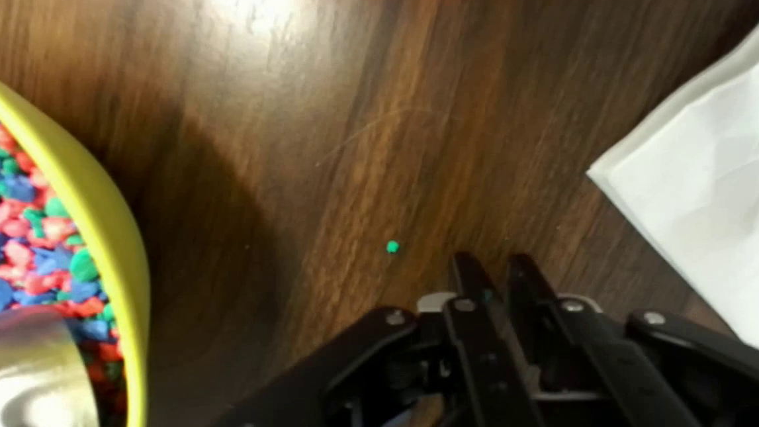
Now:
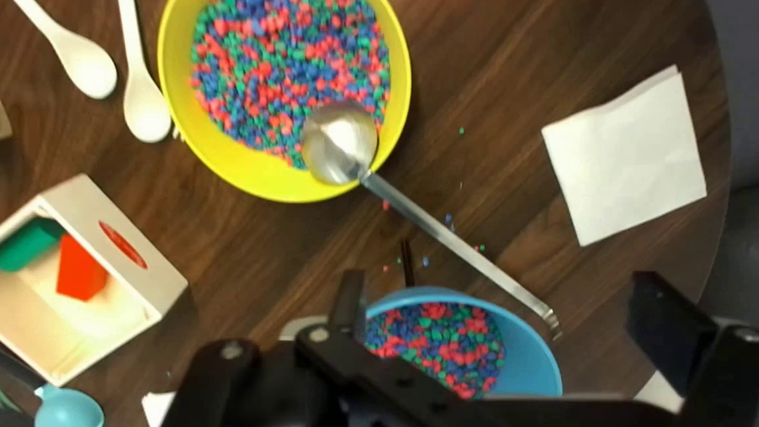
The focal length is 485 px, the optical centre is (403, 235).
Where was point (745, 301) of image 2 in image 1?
out of view
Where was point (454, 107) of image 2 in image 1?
[351, 202]
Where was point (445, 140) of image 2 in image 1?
[365, 281]
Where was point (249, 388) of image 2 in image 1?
on the gripper
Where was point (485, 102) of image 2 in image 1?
[420, 163]
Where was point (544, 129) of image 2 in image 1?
[595, 170]
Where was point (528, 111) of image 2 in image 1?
[533, 149]
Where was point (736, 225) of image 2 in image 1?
out of view
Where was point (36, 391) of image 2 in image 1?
out of view
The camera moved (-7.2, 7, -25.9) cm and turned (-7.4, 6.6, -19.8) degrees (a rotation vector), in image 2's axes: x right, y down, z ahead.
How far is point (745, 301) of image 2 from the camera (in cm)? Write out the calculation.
Match in image 1: out of view, so can't triangulate
Depth by eye ≈ 106.0 cm
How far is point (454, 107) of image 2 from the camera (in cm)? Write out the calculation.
Match in image 1: (351, 202)
Lens distortion: small
Without the rotation = (351, 202) rotated by (7.4, -6.6, 19.8) degrees = (319, 112)
Shift in x = 319 - 454 = -135 px
Pixels from centre = 319 - 403 = -84 px
Depth = (focal length * move right - pixels from centre * move ahead) / shift = (485 * (-7.2) - (-84) * (-25.9)) / (-135) = (-3492 - 2175.6) / (-135) = -5667.6 / (-135) = 42.0 cm
